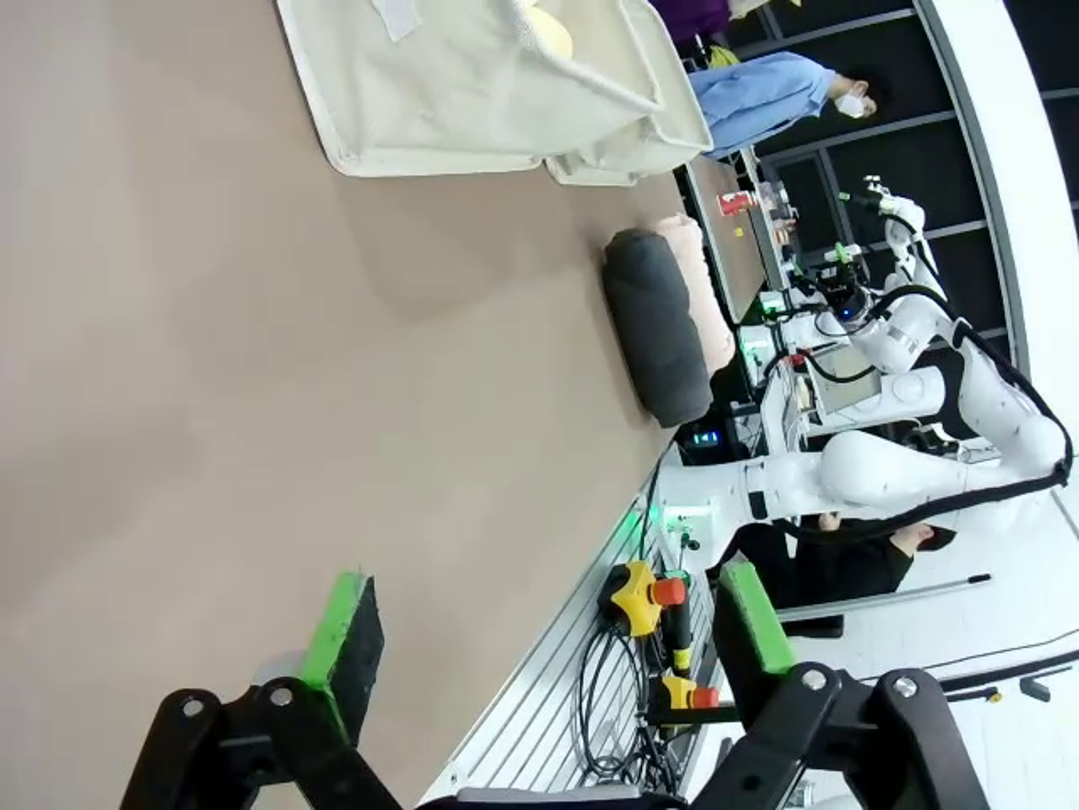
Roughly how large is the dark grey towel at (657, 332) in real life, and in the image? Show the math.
Real size ≈ 21.0 cm
Endpoints: (628, 229), (683, 423)
Size in the image = √((683 − 628)² + (423 − 229)²) = 202 px
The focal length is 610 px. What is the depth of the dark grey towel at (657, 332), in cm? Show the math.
Depth = focal length × real size / size in the image = 610 × 21.0 / 202 = 63.4 cm
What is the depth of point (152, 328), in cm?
20.8
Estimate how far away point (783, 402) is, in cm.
245.5
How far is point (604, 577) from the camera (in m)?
0.821
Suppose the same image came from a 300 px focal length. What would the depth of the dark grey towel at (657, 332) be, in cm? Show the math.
Depth = focal length × real size / size in the image = 300 × 21.0 / 202 = 31.2 cm
